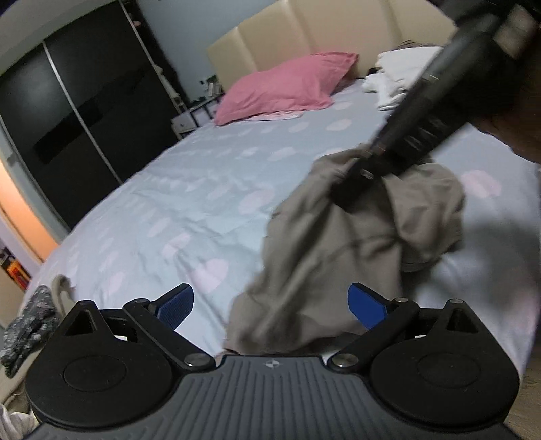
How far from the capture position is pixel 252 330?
173 millimetres

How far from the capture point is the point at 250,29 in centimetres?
113.9

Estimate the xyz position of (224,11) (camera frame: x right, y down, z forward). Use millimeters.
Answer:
(-330, -1446, 1219)

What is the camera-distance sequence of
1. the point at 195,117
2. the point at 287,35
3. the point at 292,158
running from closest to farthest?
the point at 292,158, the point at 287,35, the point at 195,117

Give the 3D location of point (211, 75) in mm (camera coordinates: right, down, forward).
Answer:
(-538, -1287, 1853)

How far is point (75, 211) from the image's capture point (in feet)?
6.090

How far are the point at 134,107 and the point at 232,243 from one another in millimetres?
2377

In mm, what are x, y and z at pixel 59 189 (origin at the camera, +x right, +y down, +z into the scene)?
(-2000, -335, 1701)

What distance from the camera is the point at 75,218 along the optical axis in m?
1.871

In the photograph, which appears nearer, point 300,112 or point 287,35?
point 300,112

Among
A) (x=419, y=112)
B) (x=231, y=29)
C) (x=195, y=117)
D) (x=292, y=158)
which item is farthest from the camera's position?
(x=195, y=117)

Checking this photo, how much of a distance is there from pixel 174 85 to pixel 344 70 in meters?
2.040

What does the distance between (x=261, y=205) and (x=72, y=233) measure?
1.324 meters

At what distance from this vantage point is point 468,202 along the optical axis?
254mm

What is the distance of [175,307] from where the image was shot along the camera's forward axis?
11.7cm

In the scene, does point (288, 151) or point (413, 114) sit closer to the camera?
point (413, 114)

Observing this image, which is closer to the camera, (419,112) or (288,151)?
(419,112)

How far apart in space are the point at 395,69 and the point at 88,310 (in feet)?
2.584

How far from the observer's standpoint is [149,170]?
1233 millimetres

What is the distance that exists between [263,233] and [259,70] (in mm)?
1397

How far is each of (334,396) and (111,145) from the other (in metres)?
2.585

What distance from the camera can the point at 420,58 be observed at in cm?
49.6

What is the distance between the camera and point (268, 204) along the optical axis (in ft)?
1.432
